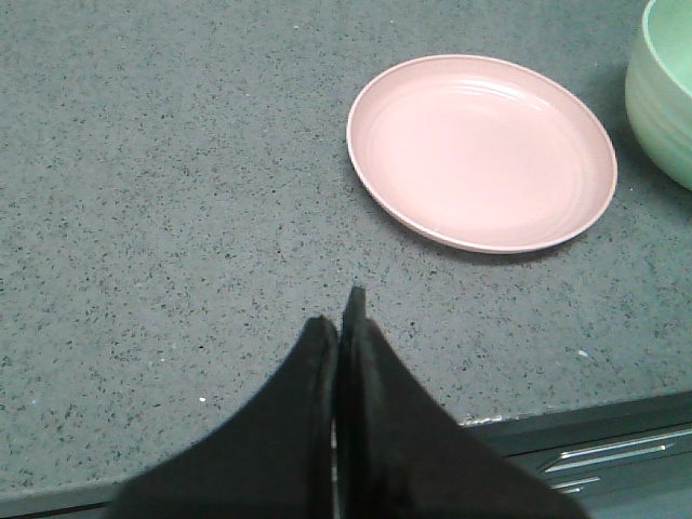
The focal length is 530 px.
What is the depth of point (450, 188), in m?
0.393
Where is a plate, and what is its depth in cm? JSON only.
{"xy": [481, 154], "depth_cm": 41.5}
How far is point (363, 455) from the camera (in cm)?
7.7
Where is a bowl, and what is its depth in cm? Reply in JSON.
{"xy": [660, 70], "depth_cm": 34.3}
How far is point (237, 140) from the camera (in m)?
0.415
